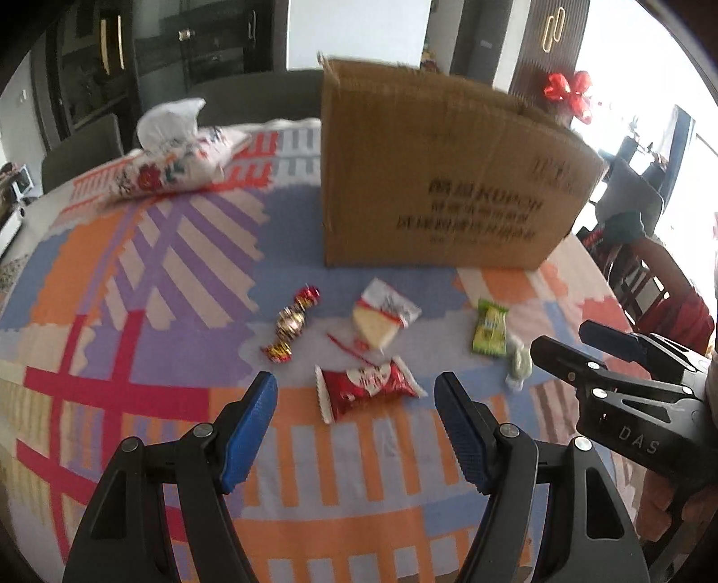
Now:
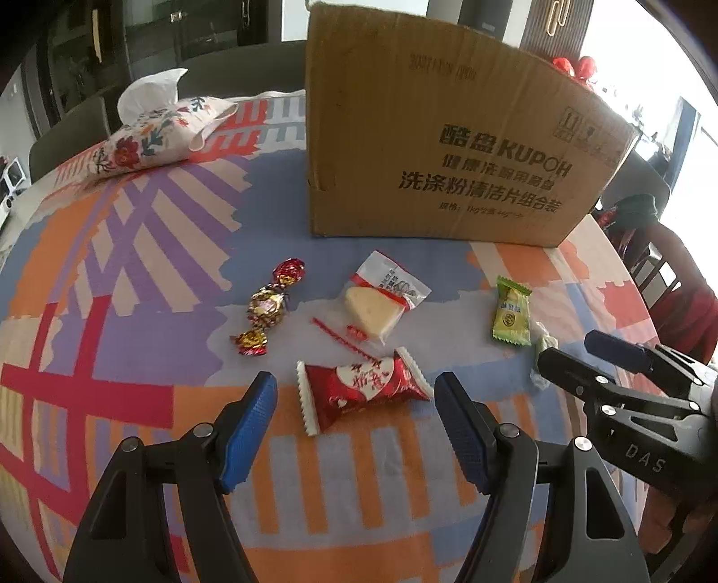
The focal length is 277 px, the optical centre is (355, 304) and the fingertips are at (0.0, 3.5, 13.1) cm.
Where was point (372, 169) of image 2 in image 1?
[374, 215]
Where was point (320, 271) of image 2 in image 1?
[332, 295]
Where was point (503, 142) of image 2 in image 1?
[481, 188]
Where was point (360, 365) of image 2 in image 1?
[364, 369]
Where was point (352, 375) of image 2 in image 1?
[359, 376]
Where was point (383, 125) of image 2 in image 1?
[383, 182]
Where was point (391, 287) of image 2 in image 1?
[388, 309]
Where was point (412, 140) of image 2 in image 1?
[405, 192]
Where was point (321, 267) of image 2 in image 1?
[332, 292]
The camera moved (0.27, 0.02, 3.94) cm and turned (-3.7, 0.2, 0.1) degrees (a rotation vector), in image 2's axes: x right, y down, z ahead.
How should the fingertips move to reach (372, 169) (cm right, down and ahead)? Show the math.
Match in image 1: (374, 215)
Lens distortion: too large to triangulate
Depth by eye: about 13.6 cm
Right of the camera: about 0.9 cm
Down from the camera: about -7.3 cm
Offset = (right, down, depth) - fingertips = (0.9, -7.3, 13.6) - (0.0, 3.5, 13.1) = (0.9, -10.8, 0.5) cm
Between the fingers? no
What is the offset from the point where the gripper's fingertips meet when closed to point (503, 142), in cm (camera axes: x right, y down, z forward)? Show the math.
Match in image 1: (481, 188)
Lens distortion: too large to triangulate
Depth by eye: about 11.7 cm
Right of the camera: about 8.1 cm
Down from the camera: about -9.0 cm
Offset = (right, down, depth) - fingertips = (8.1, -9.0, 11.7) - (0.0, 3.5, 13.1) = (8.1, -12.5, -1.4) cm
Between the fingers? no
